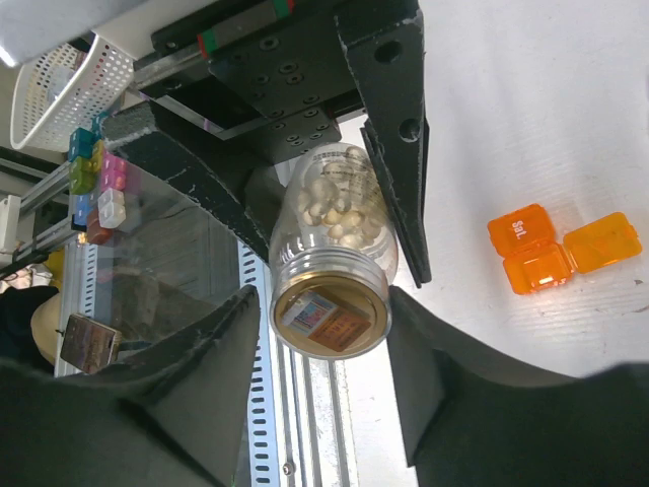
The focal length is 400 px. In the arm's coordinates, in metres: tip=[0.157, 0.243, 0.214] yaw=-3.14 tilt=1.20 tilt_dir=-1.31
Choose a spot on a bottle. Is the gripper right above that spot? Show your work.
Bottle: at (335, 256)
Spot straight below the gripper: (322, 293)
Gap right in the image ≈ 0.017 m
Gap up in the image ≈ 0.009 m
Image right, in the arm's axes = (cos(yaw), sin(yaw)) = (cos(-3.14), sin(-3.14)) = (-1.000, -0.002)
Image up, in the arm's axes = (-sin(yaw), cos(yaw)) = (0.002, -1.000)
Move = gap right × image right + gap up × image up = 0.017 × (-1.000, -0.002) + 0.009 × (0.002, -1.000) = (-0.017, -0.009) m
New position = tip + move = (0.157, 0.243) + (-0.017, -0.009) = (0.140, 0.234) m
Distance to move = √((-0.017)² + (-0.009)²) = 0.019 m
Lined up (within 0.02 m)? 0.019 < 0.02, so yes
